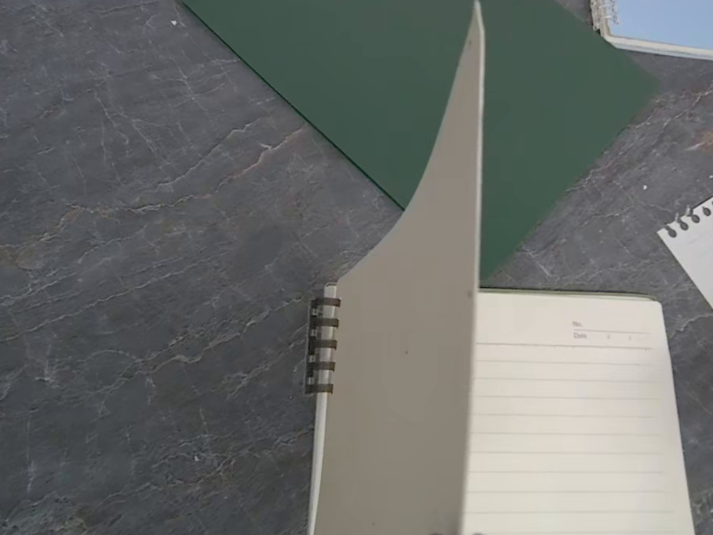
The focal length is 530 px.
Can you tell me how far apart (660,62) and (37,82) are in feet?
1.282

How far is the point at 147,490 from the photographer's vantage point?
25.9 cm

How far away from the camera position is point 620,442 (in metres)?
0.246

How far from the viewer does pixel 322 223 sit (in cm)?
30.1

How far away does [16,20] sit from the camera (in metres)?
0.362

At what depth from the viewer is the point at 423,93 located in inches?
12.92

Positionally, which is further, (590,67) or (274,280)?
(590,67)

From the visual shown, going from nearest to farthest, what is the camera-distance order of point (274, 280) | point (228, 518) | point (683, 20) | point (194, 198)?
point (228, 518)
point (274, 280)
point (194, 198)
point (683, 20)

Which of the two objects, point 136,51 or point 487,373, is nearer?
point 487,373

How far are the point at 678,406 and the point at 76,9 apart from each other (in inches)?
16.41

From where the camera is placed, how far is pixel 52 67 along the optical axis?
348 millimetres

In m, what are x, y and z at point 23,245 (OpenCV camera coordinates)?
(-0.164, -0.011, 0.307)

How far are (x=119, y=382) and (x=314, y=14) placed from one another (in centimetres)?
23.5

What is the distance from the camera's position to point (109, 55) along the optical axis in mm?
349

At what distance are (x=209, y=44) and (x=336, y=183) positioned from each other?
4.86 inches

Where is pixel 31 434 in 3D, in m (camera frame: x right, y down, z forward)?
(-0.141, 0.070, 0.272)

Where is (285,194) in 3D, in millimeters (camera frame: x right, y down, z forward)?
(-36, -39, 309)

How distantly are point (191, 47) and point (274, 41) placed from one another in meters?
0.049

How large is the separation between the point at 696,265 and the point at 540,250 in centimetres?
9.3

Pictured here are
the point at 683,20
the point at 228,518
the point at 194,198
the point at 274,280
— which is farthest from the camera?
the point at 683,20

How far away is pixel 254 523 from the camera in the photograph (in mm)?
250

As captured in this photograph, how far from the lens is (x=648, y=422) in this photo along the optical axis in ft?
0.815

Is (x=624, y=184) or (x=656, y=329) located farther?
(x=624, y=184)
